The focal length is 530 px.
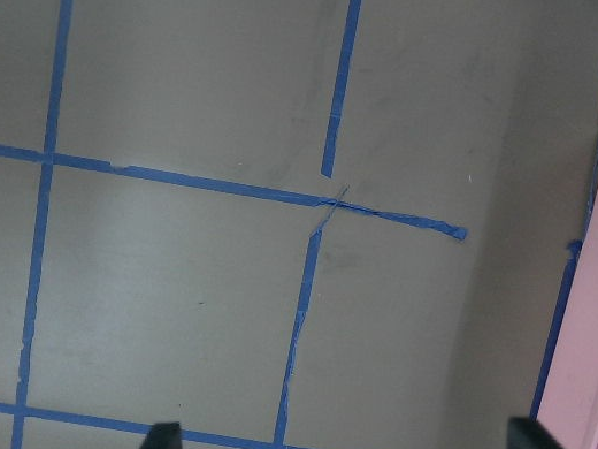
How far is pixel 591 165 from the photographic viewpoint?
479 millimetres

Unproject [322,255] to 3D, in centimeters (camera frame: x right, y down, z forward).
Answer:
(2.1, 2.8, 48.3)

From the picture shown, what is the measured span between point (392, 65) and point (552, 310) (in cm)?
26.8

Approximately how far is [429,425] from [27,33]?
503mm

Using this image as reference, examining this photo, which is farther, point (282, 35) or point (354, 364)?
point (354, 364)

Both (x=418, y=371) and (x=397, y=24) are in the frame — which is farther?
(x=418, y=371)

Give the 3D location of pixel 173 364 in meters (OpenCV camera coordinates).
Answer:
(-0.117, 0.129, 0.491)

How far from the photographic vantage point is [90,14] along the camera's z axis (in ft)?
1.505

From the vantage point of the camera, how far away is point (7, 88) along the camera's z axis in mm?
463

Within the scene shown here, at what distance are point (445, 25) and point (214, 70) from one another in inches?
7.99

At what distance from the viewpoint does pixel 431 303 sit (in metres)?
0.489

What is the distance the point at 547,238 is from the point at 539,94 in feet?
0.422

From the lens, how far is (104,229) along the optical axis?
0.477 m

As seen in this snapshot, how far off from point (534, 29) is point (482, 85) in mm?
65

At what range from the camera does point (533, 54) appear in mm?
469

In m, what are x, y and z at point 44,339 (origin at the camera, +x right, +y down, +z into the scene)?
(-0.233, 0.105, 0.486)

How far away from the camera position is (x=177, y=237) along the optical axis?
47.9cm

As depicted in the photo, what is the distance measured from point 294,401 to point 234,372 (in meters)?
0.063

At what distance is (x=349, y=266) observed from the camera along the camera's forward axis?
484 millimetres

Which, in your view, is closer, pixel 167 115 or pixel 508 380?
pixel 167 115

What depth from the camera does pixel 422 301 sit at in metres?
0.489
